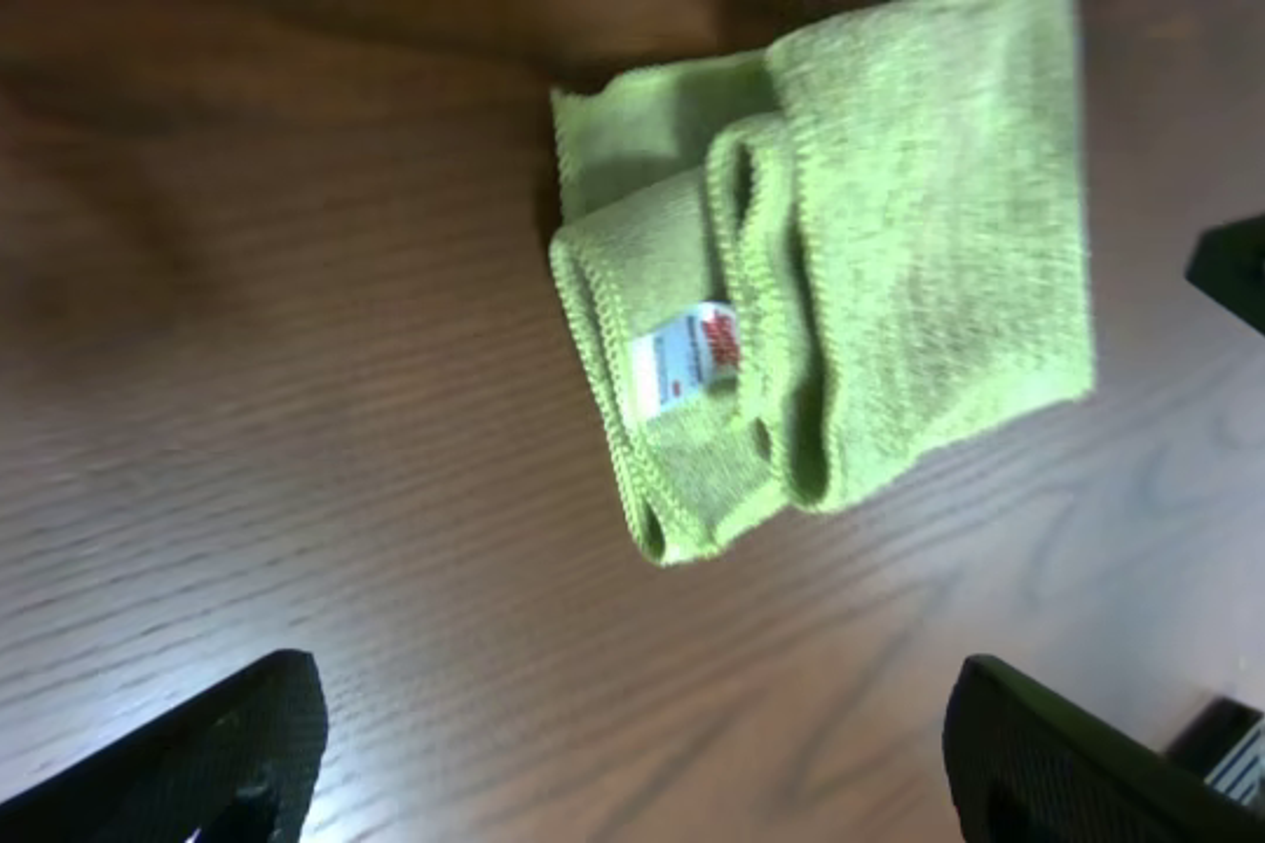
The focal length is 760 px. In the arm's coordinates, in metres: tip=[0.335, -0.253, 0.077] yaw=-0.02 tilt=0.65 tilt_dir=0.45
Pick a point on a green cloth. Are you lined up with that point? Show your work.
Green cloth: at (823, 183)
Where the gripper would land if it went straight down: (401, 514)
Gap right in the image ≈ 0.083 m
Gap up in the image ≈ 0.072 m
Image right, in the arm's axes = (cos(yaw), sin(yaw)) = (cos(-0.02), sin(-0.02)) = (1.000, -0.020)
Image up, in the arm's axes = (-sin(yaw), cos(yaw)) = (0.020, 1.000)
Move = gap right × image right + gap up × image up = 0.083 × (1.000, -0.020) + 0.072 × (0.020, 1.000) = (0.084, 0.070) m
New position = tip + move = (0.335, -0.253) + (0.084, 0.070) = (0.419, -0.183) m
Length of the move = √(0.084² + 0.070²) = 0.109 m
Lined up (within 0.02 m)? 0.109 ≥ 0.02, so no
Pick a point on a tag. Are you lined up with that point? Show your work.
Tag: at (682, 354)
Where the gripper would land if it went straight down: (401, 514)
Gap right in the image ≈ 0.061 m
Gap up in the image ≈ 0.033 m
Image right, in the arm's axes = (cos(yaw), sin(yaw)) = (cos(-0.02), sin(-0.02)) = (1.000, -0.020)
Image up, in the arm's axes = (-sin(yaw), cos(yaw)) = (0.020, 1.000)
Move = gap right × image right + gap up × image up = 0.061 × (1.000, -0.020) + 0.033 × (0.020, 1.000) = (0.062, 0.032) m
New position = tip + move = (0.335, -0.253) + (0.062, 0.032) = (0.397, -0.221) m
Length of the move = √(0.062² + 0.032²) = 0.070 m
Lined up (within 0.02 m)? 0.070 ≥ 0.02, so no
